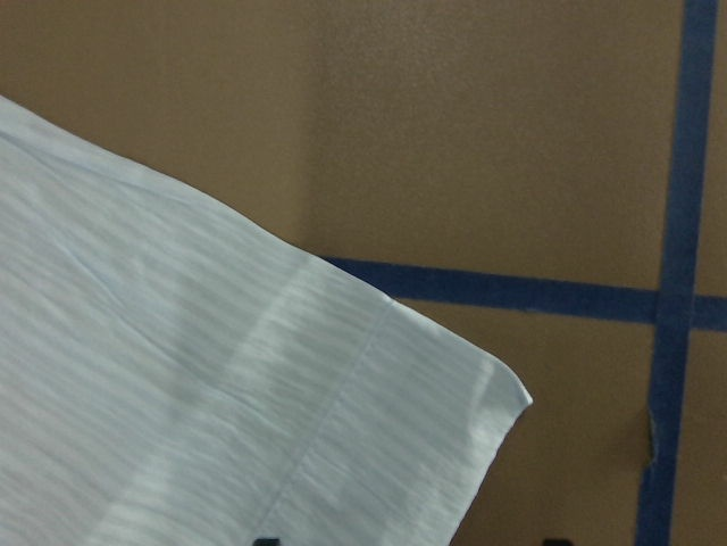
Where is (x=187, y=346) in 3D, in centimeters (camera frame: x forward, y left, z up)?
(15.8, 5.3, -2.3)

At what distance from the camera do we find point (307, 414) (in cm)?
15.6

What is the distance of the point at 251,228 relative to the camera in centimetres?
15.9

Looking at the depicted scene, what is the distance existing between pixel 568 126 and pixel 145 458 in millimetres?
161

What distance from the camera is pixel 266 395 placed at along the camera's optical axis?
0.157 m

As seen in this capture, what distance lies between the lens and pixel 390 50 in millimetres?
160

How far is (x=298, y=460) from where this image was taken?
156 mm

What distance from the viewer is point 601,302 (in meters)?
0.156

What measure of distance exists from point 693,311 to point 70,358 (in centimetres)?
18.7

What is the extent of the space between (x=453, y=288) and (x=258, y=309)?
5.9 centimetres

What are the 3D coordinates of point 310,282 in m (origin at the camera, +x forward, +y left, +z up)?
(0.157, 0.016, -0.003)

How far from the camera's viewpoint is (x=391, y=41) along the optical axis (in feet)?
0.524

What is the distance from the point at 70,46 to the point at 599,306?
0.180 meters

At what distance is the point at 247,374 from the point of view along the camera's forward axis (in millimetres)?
157

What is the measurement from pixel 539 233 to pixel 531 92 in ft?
0.140

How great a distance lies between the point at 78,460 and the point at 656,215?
0.615ft

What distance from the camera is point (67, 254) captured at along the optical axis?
0.159m

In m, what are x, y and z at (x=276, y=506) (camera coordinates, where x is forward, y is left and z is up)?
(0.156, 0.026, -0.070)
